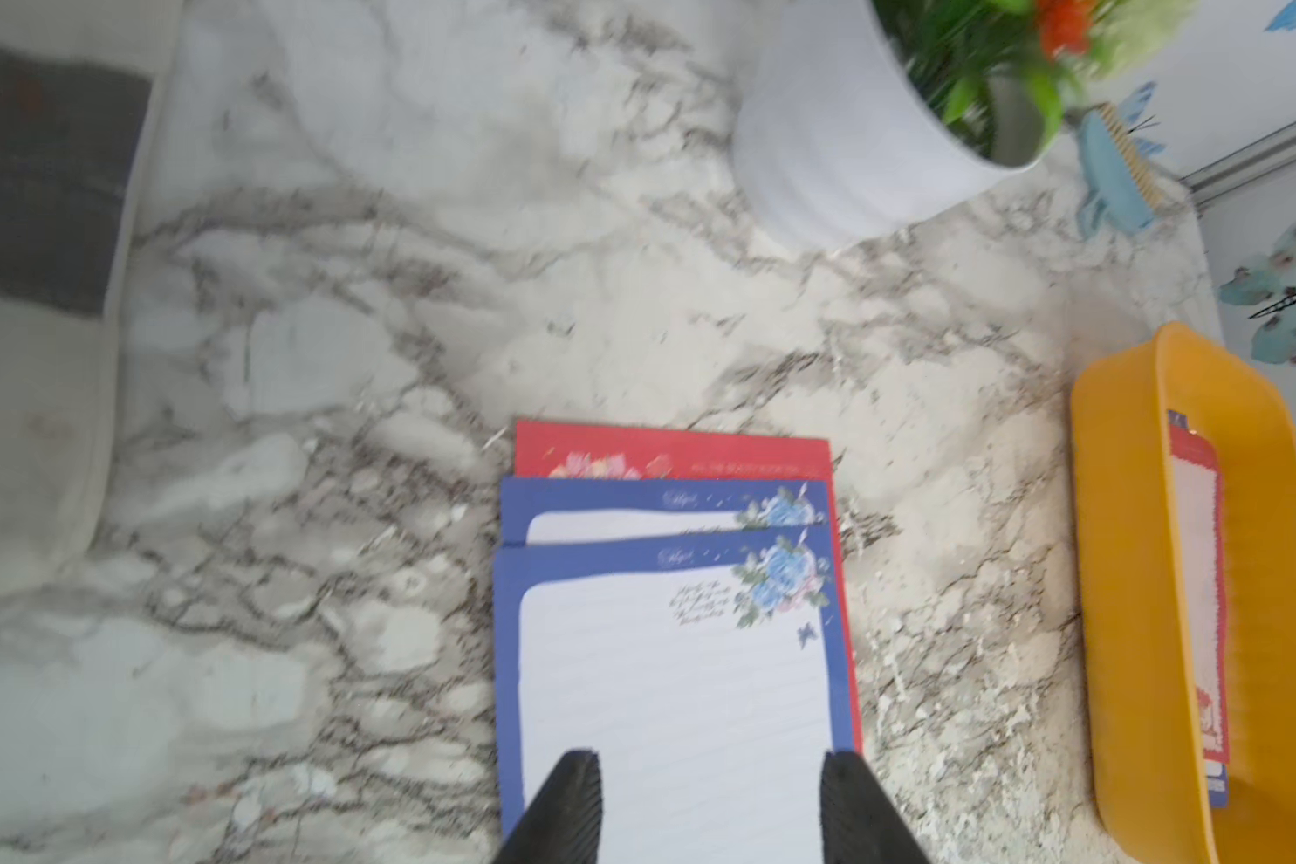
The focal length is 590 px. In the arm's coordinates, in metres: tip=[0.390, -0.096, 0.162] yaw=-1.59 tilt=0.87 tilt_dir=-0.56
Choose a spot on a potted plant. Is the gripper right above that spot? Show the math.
Potted plant: pixel (956, 18)
Going straight down, the gripper lands at: (506, 677)
Offset right in the image ~ 0.108 m
Offset up in the image ~ 0.209 m
Image right, in the arm's axes = (cos(yaw), sin(yaw)) = (cos(-1.59), sin(-1.59)) = (-0.019, -1.000)
Image up, in the arm's axes = (-sin(yaw), cos(yaw)) = (1.000, -0.019)
Move = offset right * image right + offset up * image up = 0.108 * (-0.019, -1.000) + 0.209 * (1.000, -0.019) = (0.207, -0.112) m
New position = tip + move = (0.390, -0.096) + (0.207, -0.112) = (0.597, -0.208) m
Length of the move = sqrt(0.207**2 + (-0.112)**2) = 0.235 m
Lined up (within 0.02 m)? 0.235 >= 0.02, so no
